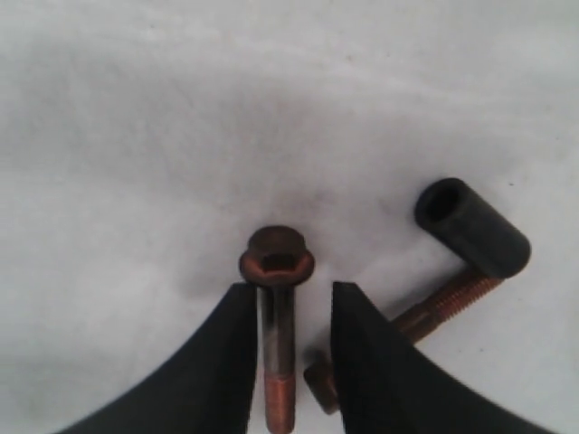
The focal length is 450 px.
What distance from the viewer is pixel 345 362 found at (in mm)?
100

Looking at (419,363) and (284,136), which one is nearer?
(419,363)

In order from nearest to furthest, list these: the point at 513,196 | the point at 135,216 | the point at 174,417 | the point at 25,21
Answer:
the point at 174,417, the point at 25,21, the point at 135,216, the point at 513,196

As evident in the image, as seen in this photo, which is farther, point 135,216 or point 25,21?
point 135,216

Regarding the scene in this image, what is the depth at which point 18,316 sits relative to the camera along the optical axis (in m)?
0.114

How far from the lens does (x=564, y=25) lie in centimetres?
12.2

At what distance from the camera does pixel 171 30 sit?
0.098 meters

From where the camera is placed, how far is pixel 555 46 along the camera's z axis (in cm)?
12.3

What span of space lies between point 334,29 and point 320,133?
0.025 metres

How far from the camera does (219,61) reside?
0.103 metres

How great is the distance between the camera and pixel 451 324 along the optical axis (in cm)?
15.3

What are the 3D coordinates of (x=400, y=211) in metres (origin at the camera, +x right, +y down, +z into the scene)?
(0.032, 0.004, 0.131)

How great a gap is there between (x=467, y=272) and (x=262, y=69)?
0.086 m

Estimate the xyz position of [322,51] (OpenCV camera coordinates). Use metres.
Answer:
(0.008, -0.035, 0.108)

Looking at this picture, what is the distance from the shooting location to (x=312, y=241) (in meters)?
0.127

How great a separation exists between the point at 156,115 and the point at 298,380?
94mm

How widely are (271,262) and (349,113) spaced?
4.3 cm

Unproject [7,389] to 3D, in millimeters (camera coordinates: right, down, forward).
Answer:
(-76, 52, 121)

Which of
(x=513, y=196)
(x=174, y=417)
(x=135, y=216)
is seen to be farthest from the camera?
(x=513, y=196)

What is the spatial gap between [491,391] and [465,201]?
95 millimetres

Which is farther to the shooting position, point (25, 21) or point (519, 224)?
point (519, 224)

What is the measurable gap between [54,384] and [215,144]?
3.18 inches

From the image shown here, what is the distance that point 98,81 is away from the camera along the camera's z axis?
0.324 ft
